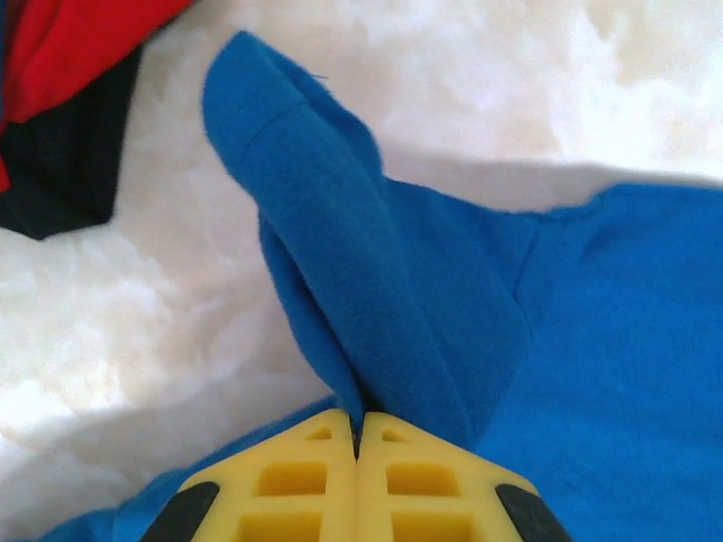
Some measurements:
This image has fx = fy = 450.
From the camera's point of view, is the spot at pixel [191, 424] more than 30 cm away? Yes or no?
No
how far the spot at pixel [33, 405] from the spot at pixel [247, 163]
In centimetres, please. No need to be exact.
I get 18 cm.
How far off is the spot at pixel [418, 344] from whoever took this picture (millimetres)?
The camera is 103 mm from the spot at pixel [418, 344].
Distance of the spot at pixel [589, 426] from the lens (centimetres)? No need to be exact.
It's 15 cm away.
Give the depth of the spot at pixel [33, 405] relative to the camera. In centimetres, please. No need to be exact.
It's roughly 20 cm from the lens.
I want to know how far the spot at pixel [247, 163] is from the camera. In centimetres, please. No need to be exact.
It's 10 cm away.
